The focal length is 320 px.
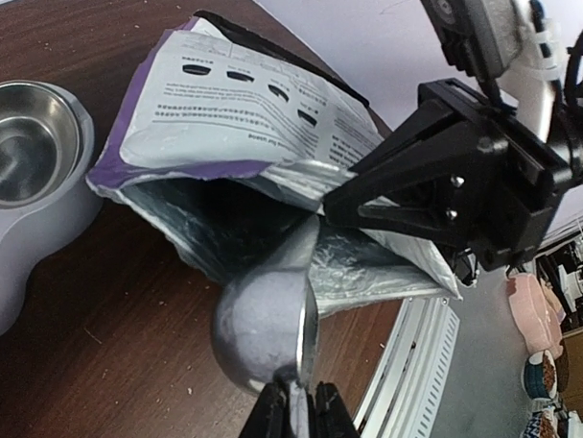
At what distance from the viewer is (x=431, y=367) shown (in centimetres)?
37.9

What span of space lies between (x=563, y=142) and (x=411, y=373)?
0.331m

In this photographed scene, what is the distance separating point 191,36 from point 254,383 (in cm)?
21.7

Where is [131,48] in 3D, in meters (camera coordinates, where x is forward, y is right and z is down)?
(0.353, -0.211, -0.227)

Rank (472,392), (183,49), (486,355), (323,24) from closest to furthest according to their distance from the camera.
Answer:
1. (183,49)
2. (472,392)
3. (486,355)
4. (323,24)

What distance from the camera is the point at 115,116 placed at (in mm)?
298

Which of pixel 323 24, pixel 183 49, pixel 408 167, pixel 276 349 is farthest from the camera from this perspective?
pixel 323 24

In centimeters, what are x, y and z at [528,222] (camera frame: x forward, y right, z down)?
(11.4, 10.2, 0.1)

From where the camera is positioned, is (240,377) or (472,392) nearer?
(240,377)

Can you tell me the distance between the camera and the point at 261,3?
64.9 centimetres

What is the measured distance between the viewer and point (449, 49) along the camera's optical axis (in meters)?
0.113

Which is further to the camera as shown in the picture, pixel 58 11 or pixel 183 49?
pixel 58 11

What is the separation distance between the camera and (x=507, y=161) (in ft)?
0.404

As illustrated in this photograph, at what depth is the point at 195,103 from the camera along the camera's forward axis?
0.561 feet

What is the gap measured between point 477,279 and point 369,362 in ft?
1.165

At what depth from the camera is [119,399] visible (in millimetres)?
192

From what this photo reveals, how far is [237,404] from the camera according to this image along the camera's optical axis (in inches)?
9.35

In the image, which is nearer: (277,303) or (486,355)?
(277,303)

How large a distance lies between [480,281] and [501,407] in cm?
25.2

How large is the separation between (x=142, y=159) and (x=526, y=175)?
0.179 meters

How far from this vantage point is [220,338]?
0.325ft

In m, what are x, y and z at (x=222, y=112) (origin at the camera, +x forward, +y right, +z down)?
(0.175, -0.039, -0.061)

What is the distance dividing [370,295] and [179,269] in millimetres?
167
